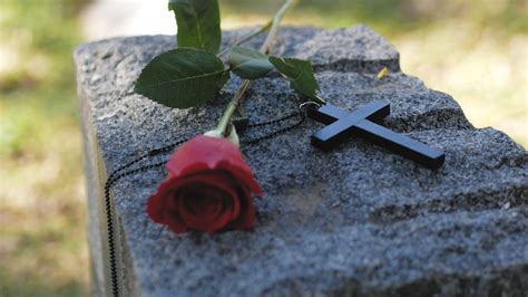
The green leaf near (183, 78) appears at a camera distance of 66.9cm.
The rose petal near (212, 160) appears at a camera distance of 56.2cm.
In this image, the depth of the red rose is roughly 56.4cm.
